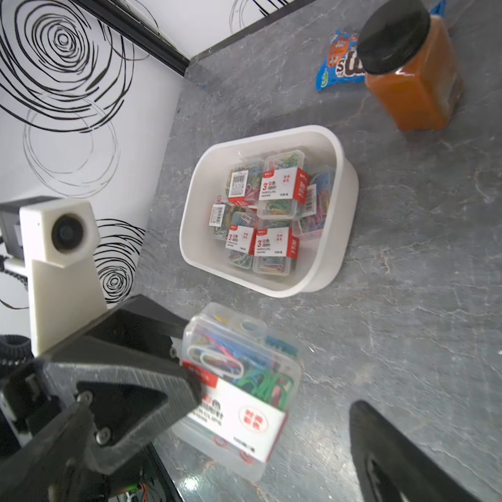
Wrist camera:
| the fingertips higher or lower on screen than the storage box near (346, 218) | lower |
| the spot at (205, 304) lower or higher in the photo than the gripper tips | higher |
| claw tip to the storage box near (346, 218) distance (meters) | 0.23 |
